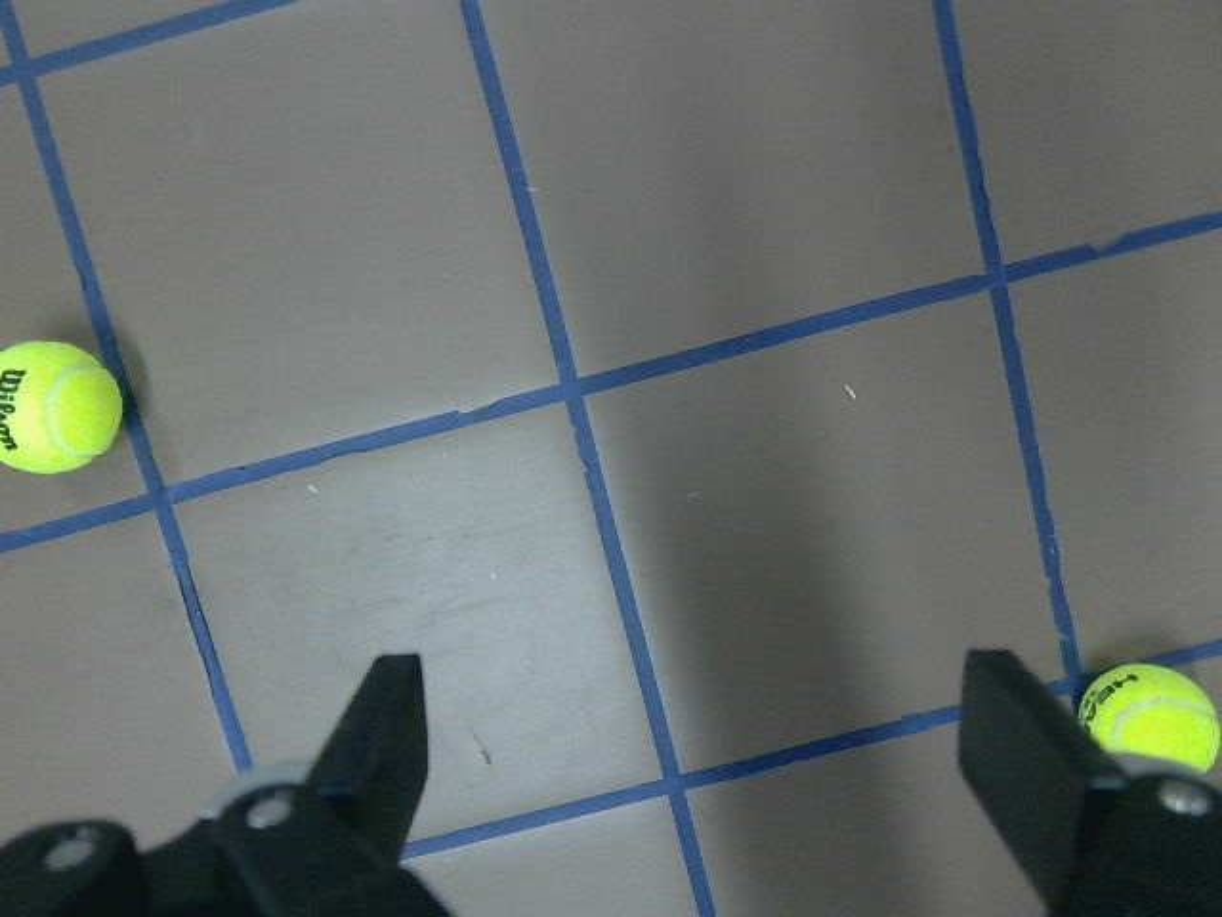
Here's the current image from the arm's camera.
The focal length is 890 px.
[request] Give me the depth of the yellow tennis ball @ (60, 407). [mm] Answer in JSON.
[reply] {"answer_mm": 439}
